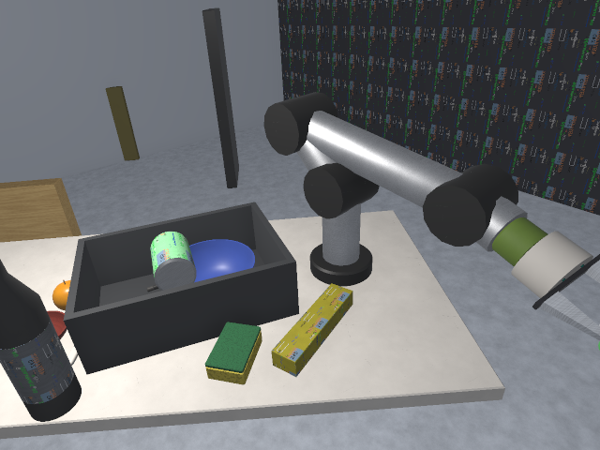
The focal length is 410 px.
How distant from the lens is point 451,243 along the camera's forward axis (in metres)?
0.656

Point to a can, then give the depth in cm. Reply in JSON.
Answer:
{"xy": [172, 261], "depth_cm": 69.5}

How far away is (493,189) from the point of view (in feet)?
2.051

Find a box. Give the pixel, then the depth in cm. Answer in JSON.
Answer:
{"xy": [311, 330], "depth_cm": 68.6}

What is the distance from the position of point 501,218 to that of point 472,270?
5.532 ft

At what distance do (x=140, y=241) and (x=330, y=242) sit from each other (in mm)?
402

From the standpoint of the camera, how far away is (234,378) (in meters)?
0.629

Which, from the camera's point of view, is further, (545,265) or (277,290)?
(277,290)

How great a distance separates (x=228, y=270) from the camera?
0.881 metres

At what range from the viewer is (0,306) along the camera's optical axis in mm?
493

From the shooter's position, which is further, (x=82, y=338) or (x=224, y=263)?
(x=224, y=263)

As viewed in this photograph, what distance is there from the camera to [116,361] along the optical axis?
669 millimetres

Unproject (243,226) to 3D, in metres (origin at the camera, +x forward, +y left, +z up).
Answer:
(0.928, 0.130, -0.003)

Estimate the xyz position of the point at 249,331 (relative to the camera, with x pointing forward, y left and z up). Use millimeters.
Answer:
(690, 86, -181)

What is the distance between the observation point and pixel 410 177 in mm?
674

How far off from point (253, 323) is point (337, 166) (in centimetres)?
32.6

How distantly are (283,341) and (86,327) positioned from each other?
1.023 ft

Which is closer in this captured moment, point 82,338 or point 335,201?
point 82,338

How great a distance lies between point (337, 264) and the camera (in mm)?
845
